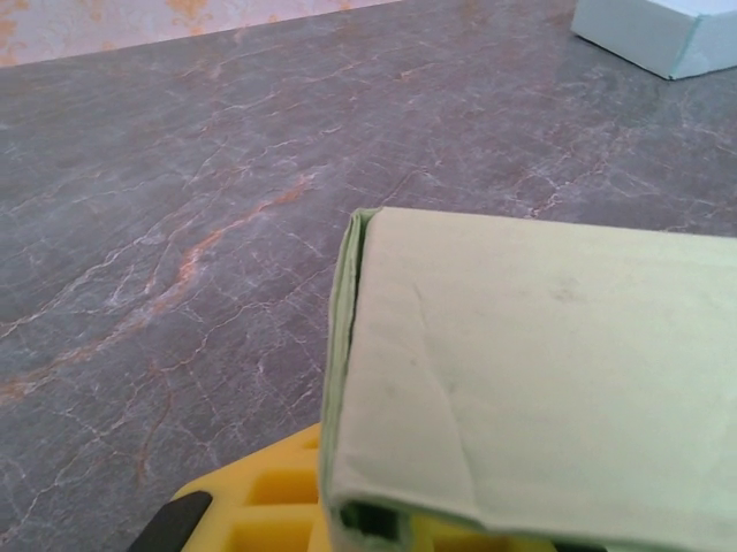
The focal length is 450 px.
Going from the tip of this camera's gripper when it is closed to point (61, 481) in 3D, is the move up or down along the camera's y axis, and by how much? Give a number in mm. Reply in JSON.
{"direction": "down", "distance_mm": 26}

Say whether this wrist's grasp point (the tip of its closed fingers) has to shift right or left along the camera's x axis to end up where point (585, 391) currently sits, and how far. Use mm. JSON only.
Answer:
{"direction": "right", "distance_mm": 26}

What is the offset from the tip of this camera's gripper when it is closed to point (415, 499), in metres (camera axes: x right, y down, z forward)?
(0.005, -0.010, -0.044)

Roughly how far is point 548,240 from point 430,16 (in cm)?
41.6

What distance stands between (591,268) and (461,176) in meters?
0.182

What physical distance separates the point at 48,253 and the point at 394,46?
0.955 feet

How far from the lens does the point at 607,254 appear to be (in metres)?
0.066

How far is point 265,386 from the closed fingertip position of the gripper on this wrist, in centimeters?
6.9

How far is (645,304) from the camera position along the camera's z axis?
0.061 meters

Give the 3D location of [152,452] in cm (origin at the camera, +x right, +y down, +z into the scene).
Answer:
(-6.5, 5.4, 13.8)

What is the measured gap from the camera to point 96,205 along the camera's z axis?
0.223 m

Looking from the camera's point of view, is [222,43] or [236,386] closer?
[236,386]

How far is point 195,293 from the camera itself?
0.183 metres

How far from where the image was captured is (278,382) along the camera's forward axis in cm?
15.5

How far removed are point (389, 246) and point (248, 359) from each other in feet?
0.356

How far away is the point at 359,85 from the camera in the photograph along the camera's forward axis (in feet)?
1.026

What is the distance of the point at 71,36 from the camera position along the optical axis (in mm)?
355

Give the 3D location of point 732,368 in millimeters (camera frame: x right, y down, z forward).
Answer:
(45, 11, 55)

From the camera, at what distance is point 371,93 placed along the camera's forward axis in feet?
0.998

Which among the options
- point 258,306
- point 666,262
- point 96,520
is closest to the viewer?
point 666,262

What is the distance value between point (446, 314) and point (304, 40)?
375mm

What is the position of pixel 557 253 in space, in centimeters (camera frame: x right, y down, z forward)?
(2.9, -0.3, 6.6)

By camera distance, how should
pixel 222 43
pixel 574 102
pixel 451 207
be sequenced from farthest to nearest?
pixel 222 43 > pixel 574 102 > pixel 451 207

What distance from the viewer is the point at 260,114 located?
28.6 cm

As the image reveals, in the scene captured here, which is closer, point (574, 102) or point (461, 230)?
point (461, 230)

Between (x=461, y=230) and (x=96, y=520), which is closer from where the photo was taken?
(x=461, y=230)

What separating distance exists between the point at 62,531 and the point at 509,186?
0.224m
